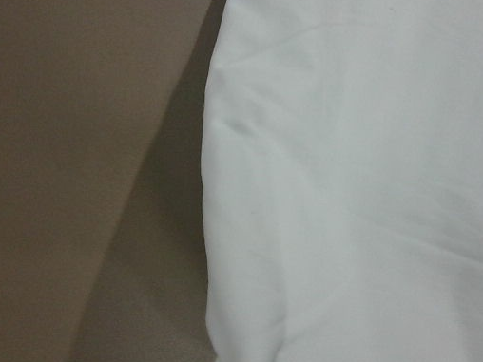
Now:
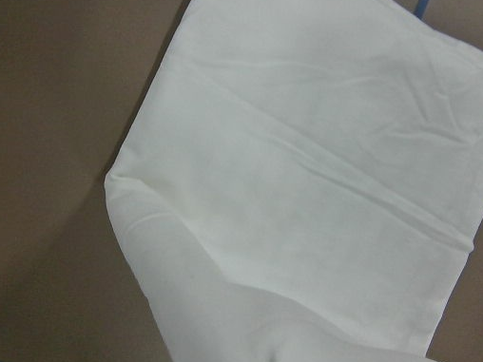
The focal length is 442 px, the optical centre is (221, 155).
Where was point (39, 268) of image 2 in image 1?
out of view
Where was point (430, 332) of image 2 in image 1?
out of view
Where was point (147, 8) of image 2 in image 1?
out of view
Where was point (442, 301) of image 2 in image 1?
out of view
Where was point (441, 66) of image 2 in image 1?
out of view
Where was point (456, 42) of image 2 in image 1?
out of view
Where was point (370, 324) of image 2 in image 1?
out of view
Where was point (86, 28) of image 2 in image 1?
out of view
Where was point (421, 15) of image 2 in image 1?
out of view
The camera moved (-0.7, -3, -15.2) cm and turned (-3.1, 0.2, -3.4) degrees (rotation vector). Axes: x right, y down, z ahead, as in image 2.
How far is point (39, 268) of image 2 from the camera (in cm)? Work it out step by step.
Same point in image 1: out of view, so can't triangulate
Depth: about 34.0 cm
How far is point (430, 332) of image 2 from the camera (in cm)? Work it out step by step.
Same point in image 1: out of view, so can't triangulate
Depth: about 42.6 cm
